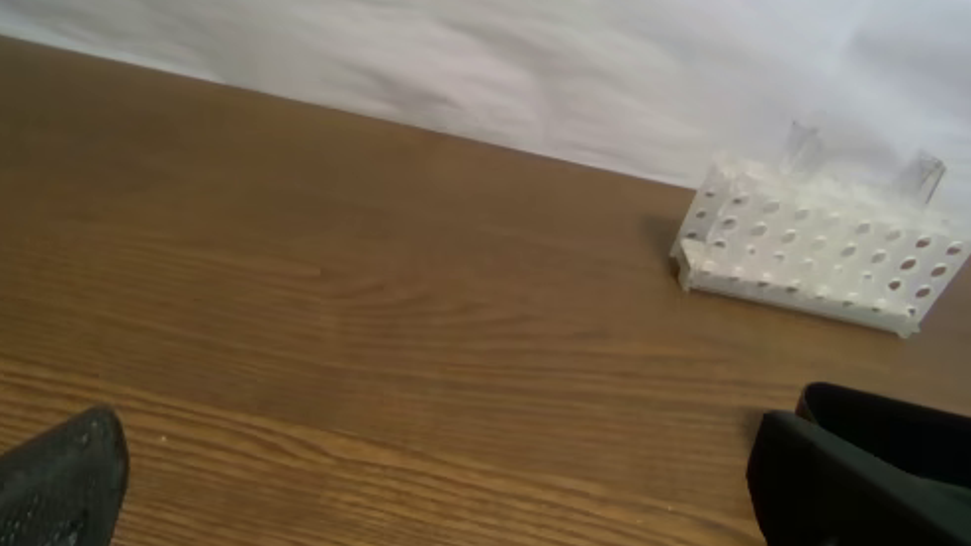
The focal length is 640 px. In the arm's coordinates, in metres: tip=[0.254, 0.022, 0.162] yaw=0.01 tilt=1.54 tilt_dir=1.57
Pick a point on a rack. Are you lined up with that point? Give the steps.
Rack: pixel (823, 244)
Going straight down, the gripper lands: below the image
Gap right in the image: about 0.277 m
Gap up in the image: about 0.325 m
Image right, in the arm's axes = (cos(yaw), sin(yaw)) = (cos(0.01), sin(0.01)) = (1.000, 0.010)
Image up, in the arm's axes = (-sin(yaw), cos(yaw)) = (-0.010, 1.000)
Move = gap right * image right + gap up * image up = 0.277 * (1.000, 0.010) + 0.325 * (-0.010, 1.000) = (0.274, 0.328) m
New position = tip + move = (0.254, 0.022) + (0.274, 0.328) = (0.528, 0.350) m
Length of the move = sqrt(0.274^2 + 0.328^2) = 0.427 m
Lined up (within 0.02 m)? 0.427 >= 0.02, so no
